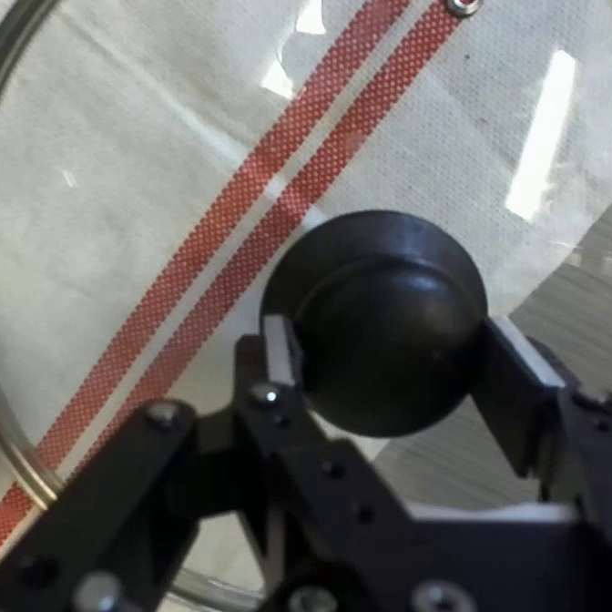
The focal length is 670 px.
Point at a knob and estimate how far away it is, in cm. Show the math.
Position in the image: (391, 358)
Edges: (331, 219), (439, 420)
Apparent size = sqrt((439 - 331)^2 + (420 - 219)^2) = 228 px
Physical size ≈ 5.8 cm
Depth = focal length * physical size / apparent size = 670 * 5.8 / 228 = 17.0 cm
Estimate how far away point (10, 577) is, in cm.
8.5
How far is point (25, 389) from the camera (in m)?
0.22
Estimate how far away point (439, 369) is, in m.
0.16
